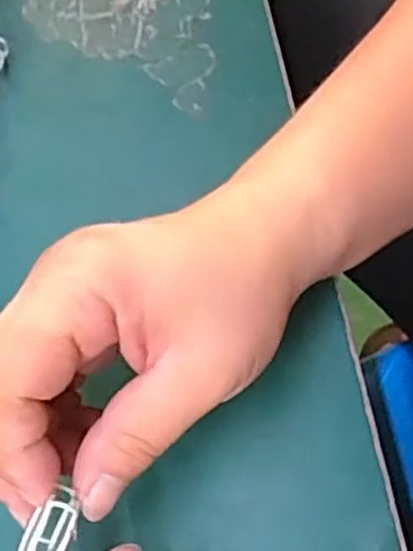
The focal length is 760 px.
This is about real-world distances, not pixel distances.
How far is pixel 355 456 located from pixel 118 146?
16.0cm

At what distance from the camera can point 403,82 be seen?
27.3cm

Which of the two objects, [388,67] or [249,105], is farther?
[249,105]

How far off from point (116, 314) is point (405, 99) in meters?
0.132

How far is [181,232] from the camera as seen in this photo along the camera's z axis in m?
0.228

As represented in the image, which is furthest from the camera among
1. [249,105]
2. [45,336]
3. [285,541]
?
[249,105]

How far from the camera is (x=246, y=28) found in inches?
13.37

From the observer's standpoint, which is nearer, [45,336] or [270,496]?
[45,336]

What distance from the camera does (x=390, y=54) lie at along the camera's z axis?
0.280m

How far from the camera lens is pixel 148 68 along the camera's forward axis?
0.340 metres

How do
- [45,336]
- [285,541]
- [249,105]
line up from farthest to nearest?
[249,105]
[285,541]
[45,336]

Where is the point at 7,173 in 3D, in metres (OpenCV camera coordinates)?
(-0.081, -0.041, 0.329)

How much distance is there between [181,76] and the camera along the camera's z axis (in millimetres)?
336

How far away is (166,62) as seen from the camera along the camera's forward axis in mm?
340

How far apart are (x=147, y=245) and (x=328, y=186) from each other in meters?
0.067

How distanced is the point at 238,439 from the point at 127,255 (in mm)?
96

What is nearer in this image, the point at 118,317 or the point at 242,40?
the point at 118,317

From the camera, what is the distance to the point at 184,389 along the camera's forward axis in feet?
0.721

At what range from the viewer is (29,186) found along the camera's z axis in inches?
12.84

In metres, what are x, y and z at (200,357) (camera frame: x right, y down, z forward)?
(-0.001, 0.024, 0.221)

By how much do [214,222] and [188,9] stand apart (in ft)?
0.491

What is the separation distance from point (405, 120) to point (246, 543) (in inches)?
6.29

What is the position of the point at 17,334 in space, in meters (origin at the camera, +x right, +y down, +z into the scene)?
(-0.049, 0.016, 0.206)
